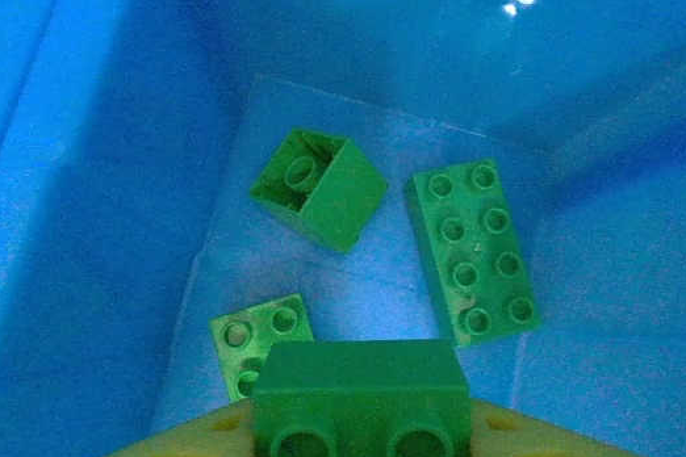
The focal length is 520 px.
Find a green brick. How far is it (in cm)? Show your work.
Position in the image: (362, 423)
Opposite edges: (255, 442), (468, 442)
Span in the image = 468 - 255 = 213 px
Physical span ≈ 3.1 cm
Distance from the camera = focal length × physical span / span in the image = 520 × 3.1 / 213 = 7.6 cm
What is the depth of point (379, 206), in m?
0.200
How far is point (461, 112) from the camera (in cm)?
19.4
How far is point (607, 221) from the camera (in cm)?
16.1
